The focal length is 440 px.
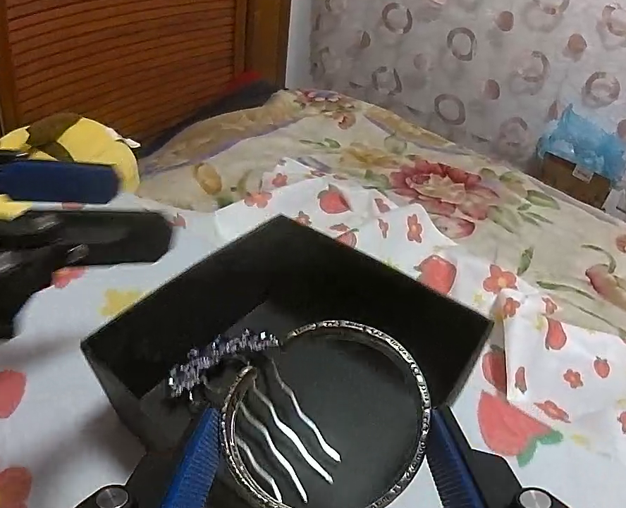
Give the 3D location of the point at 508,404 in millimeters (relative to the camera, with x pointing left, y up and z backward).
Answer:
(-108, -80, -211)

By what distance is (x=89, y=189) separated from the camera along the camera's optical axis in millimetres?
173

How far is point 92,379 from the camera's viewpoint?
0.209m

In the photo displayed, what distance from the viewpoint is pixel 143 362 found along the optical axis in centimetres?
19.1

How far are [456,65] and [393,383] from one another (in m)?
1.894

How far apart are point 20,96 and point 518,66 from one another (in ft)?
5.832

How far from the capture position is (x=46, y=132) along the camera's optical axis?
0.568 m

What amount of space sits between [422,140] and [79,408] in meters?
1.199

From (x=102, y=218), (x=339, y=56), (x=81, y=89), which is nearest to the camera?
(x=102, y=218)

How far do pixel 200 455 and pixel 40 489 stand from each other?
0.439ft

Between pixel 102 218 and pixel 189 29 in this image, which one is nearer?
pixel 102 218

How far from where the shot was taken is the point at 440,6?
5.388ft

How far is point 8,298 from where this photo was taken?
87 millimetres

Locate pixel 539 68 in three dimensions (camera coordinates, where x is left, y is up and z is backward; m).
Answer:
(-0.943, 0.818, -1.548)

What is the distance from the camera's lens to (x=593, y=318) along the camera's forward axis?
679 millimetres

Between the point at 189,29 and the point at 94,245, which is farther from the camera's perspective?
the point at 189,29

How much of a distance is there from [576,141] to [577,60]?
0.352 meters

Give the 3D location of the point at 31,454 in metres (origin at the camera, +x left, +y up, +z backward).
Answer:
(0.144, -0.096, -0.167)

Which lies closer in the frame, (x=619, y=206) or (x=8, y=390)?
(x=8, y=390)

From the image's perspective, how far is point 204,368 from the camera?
20.7 centimetres

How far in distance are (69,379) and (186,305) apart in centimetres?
8.6

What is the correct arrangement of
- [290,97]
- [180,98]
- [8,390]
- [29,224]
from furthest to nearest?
[290,97]
[180,98]
[8,390]
[29,224]

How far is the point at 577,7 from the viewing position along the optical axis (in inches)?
51.76
